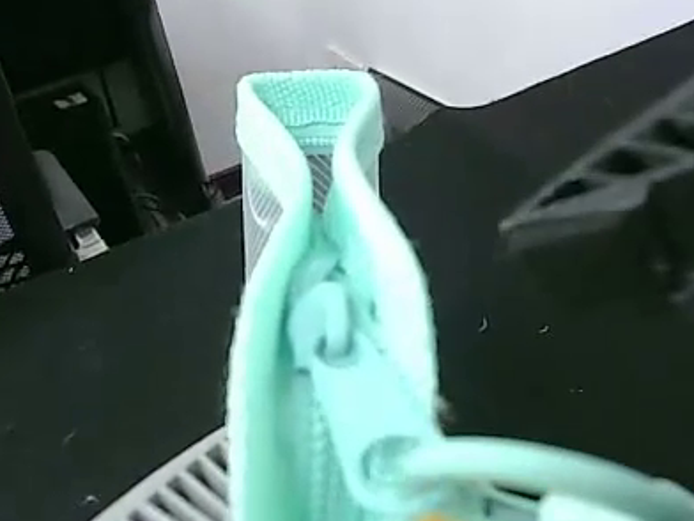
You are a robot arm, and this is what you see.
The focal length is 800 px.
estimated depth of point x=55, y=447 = 39.2cm.
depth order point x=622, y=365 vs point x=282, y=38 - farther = Point x=282, y=38.
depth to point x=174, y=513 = 10.0cm.
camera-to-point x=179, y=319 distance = 45.3cm.
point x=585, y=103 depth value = 56.3cm.
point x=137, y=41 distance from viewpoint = 148.1cm.
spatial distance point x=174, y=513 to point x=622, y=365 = 29.9cm.
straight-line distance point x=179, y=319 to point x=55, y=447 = 9.7cm.
